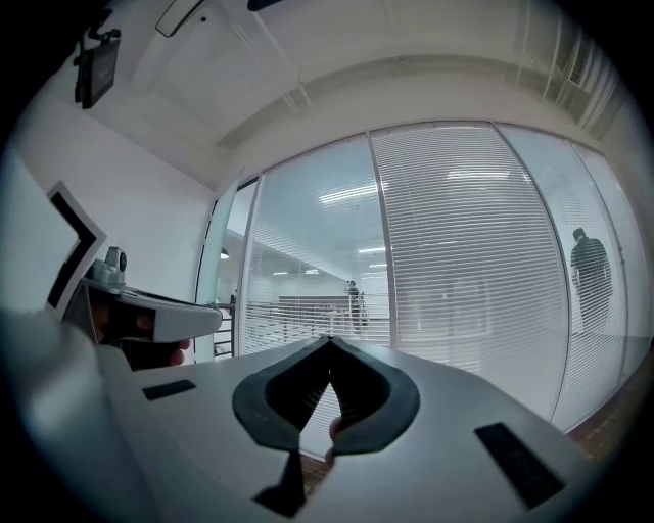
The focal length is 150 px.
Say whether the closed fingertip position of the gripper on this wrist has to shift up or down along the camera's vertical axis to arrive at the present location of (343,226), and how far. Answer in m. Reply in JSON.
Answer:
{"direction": "up", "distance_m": 0.227}

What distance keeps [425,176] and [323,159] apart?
662 millimetres

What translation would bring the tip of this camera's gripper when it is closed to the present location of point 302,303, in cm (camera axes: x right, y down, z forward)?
(-12.8, 18.5, 69.1)

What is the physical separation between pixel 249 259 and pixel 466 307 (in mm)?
1249

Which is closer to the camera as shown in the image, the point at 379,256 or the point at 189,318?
the point at 189,318

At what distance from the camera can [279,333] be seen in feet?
2.676

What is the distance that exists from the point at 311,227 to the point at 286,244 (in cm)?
18.6

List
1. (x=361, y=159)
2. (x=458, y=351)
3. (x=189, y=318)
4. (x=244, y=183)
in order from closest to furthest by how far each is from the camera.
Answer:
(x=189, y=318) → (x=458, y=351) → (x=361, y=159) → (x=244, y=183)

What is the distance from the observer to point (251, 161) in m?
1.178

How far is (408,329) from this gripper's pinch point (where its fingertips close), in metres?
0.626

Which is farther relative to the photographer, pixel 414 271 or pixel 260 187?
pixel 260 187

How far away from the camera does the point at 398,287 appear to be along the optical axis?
0.627 metres

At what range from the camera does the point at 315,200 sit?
90.2cm

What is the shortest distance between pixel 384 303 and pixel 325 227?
1.630 ft

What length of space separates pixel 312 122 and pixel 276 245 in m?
0.966

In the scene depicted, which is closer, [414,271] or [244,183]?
[414,271]

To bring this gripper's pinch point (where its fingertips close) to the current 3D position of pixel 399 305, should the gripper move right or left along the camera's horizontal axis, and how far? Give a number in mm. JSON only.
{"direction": "right", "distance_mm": 309}

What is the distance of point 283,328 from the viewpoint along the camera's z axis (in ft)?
2.669

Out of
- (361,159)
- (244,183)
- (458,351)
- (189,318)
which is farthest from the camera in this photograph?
(244,183)

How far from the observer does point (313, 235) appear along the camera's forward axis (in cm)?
85.7

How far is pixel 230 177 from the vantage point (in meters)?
1.335

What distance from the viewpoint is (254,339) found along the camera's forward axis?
2.866ft

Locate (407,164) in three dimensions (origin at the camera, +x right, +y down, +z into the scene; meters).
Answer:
(0.431, -0.517, 0.713)

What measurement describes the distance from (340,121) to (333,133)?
10.4 centimetres

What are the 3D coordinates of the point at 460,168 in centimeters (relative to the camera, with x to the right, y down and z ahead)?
(68.8, -47.7, 58.6)

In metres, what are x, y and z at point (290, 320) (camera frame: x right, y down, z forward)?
(-0.207, 0.337, 0.806)

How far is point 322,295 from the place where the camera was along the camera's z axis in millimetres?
767
